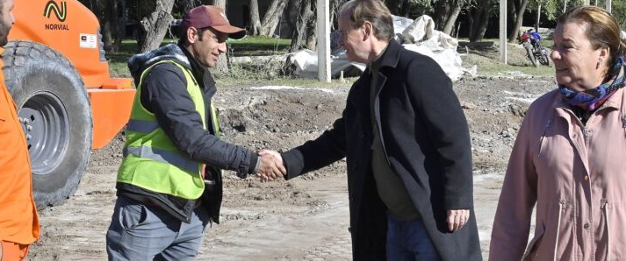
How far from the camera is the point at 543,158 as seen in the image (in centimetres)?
356

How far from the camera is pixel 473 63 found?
28.3 meters

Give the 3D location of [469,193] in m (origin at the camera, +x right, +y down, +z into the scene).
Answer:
(0.65, 0.26, 4.30)

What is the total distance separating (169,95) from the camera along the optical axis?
15.1 ft

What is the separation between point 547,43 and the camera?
41136 mm

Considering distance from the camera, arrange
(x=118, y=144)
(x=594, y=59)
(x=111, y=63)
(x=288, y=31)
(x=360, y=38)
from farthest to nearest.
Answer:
(x=288, y=31) → (x=111, y=63) → (x=118, y=144) → (x=360, y=38) → (x=594, y=59)

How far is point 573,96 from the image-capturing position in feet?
11.5

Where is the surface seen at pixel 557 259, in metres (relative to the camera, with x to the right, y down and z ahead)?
(0.83, 0.44, 3.54)

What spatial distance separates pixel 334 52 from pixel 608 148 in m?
20.9

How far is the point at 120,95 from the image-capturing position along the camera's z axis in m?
10.4

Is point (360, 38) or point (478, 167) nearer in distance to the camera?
point (360, 38)

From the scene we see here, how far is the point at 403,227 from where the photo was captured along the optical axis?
444cm

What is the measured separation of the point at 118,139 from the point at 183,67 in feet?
29.8

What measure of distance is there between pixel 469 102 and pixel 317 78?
464 cm

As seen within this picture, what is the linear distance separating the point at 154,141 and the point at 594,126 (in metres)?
2.05

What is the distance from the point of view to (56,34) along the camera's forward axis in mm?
9972

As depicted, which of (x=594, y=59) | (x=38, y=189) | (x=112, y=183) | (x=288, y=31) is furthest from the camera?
(x=288, y=31)

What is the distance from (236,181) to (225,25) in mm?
6690

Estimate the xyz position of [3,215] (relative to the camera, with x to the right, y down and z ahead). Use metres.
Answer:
(-1.08, 0.30, 3.60)

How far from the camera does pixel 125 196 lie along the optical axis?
4.65 meters

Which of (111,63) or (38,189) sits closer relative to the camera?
(38,189)

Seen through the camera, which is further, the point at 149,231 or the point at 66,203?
the point at 66,203

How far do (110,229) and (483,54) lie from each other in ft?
93.6
